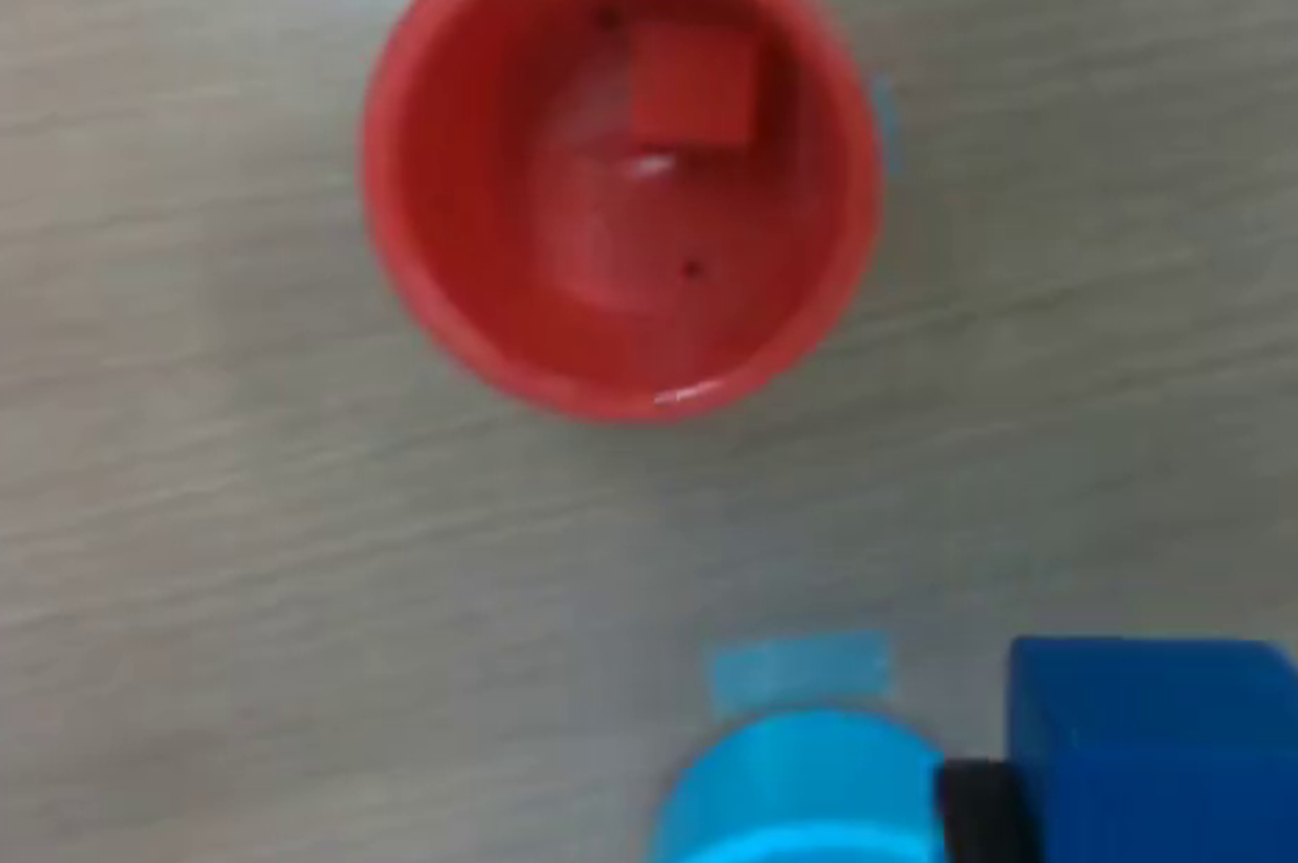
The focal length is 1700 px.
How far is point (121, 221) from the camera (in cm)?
38.9
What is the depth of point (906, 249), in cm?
39.1
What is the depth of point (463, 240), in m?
0.34
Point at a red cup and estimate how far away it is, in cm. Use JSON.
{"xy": [608, 271], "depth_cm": 38.4}
